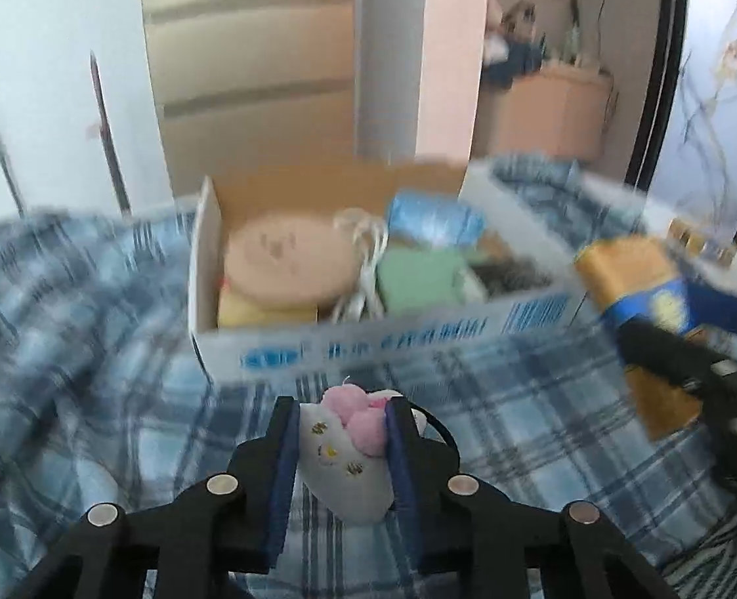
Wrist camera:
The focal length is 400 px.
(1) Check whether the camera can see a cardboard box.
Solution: yep
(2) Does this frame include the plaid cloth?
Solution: yep
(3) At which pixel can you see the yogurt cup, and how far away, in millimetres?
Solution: I can't see the yogurt cup here.
